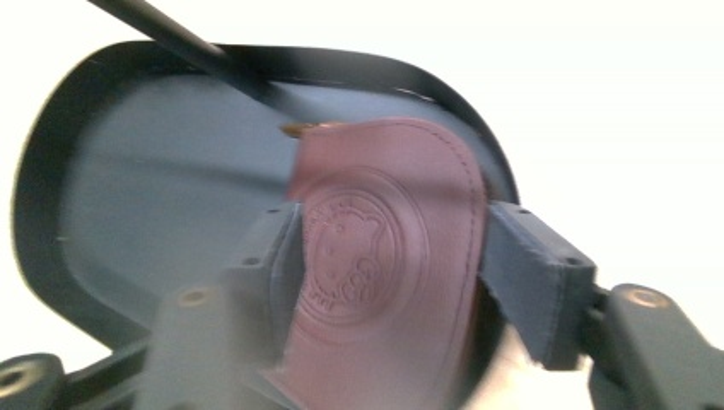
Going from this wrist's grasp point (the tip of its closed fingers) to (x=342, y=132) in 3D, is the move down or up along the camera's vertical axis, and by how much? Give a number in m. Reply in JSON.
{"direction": "up", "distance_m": 0.033}

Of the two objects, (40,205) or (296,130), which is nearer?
(296,130)

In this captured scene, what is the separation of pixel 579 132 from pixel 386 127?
0.070m

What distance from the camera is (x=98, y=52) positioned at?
21.4 centimetres

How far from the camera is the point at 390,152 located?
0.131 meters

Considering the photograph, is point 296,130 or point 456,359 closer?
point 456,359

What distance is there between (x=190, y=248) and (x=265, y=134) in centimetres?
7.3

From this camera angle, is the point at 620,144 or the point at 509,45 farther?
the point at 509,45

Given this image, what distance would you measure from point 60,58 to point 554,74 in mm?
345

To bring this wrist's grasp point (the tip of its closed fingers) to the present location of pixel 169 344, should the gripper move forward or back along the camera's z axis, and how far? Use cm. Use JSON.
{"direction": "back", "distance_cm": 5.7}

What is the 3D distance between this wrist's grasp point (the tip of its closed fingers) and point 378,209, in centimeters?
0.6

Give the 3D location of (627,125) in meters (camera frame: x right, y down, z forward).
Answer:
(0.093, -0.028, 0.129)

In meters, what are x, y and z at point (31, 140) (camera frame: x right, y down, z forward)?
(-0.206, -0.040, 0.230)

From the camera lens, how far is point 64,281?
0.224 m

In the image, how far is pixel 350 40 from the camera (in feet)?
0.595

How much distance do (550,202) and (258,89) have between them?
0.481 feet

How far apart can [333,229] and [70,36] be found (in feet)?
1.002

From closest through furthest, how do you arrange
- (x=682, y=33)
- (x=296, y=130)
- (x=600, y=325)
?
(x=600, y=325) → (x=682, y=33) → (x=296, y=130)

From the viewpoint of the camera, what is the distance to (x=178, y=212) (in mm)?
205

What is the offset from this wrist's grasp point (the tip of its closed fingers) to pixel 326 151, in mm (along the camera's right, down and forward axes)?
(-21, -25, 19)

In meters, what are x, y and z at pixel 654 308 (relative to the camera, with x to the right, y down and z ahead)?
(0.049, 0.017, 0.062)

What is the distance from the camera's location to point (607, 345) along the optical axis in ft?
0.200

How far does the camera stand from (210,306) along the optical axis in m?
0.064

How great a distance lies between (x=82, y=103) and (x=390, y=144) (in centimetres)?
22.2

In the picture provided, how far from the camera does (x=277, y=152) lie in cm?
18.5

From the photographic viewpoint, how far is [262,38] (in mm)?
205

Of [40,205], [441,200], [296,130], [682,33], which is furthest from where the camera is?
[40,205]
